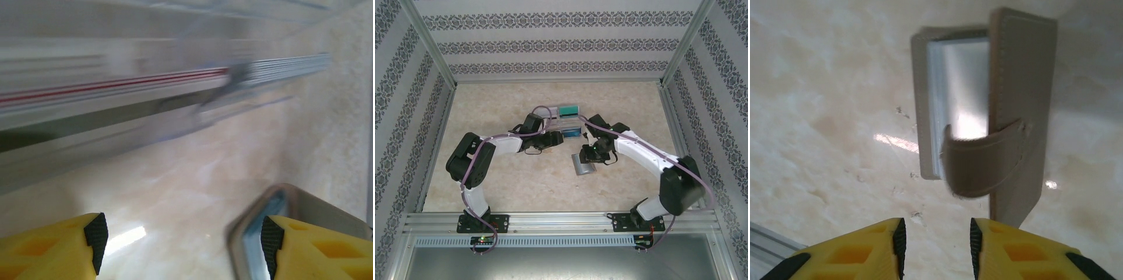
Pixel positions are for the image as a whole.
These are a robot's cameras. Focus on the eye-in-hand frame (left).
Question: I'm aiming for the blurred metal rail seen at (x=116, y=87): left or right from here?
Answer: Left, judging by the image.

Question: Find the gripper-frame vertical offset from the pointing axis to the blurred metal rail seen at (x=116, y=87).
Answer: 5.9 centimeters up in the wrist view.

